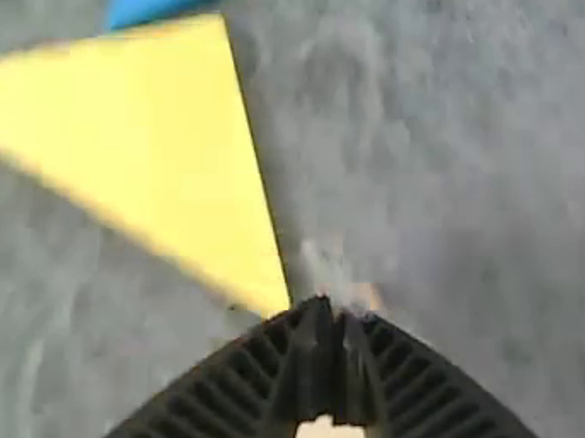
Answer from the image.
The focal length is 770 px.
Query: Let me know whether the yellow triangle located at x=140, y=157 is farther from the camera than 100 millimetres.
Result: Yes
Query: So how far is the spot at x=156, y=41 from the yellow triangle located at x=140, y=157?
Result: That's roughly 29 millimetres.
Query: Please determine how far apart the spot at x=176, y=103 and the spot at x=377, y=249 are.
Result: approx 61 millimetres
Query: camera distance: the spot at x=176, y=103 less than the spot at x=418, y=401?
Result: No
